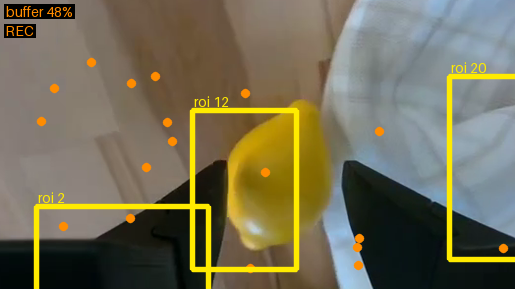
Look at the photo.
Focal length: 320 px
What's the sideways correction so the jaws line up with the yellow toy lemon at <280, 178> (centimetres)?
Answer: 0.4 left
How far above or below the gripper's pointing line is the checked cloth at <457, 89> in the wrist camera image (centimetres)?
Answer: 2.2 up
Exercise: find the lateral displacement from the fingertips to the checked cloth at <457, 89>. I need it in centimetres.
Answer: 7.3 right
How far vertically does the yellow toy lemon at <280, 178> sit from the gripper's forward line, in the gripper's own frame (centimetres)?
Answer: 0.5 down
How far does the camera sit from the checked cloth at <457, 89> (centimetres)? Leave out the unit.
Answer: 13.5
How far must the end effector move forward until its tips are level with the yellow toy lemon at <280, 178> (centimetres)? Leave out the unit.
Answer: 0.7
